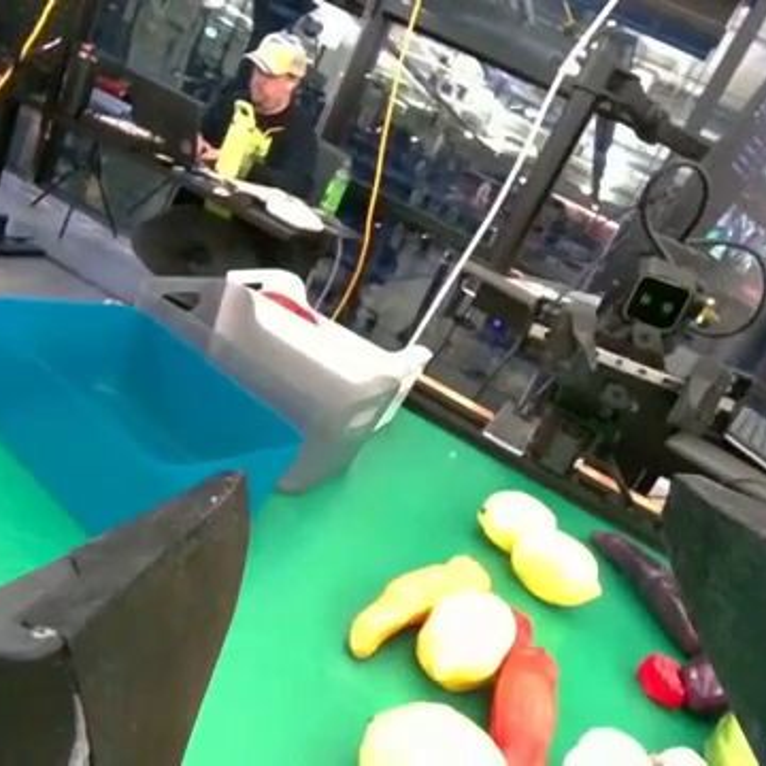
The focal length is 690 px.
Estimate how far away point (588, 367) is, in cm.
53.1
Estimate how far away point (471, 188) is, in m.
3.356
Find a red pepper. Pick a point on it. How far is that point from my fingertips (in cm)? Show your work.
Where the fingertips would meet: at (444, 510), depth: about 11.0 cm
Red pepper: at (524, 713), depth: about 35.0 cm
Forward = object depth - fingertip depth = 35.0 - 11.0 = 24.0 cm
Right of the fingertips: about 6.3 cm
Down from the fingertips: about 14.6 cm
Total distance = sqrt(forward^2 + right^2 + down^2) = sqrt(24.0^2 + 6.3^2 + 14.6^2) = 28.8 cm
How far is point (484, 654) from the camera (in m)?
0.380
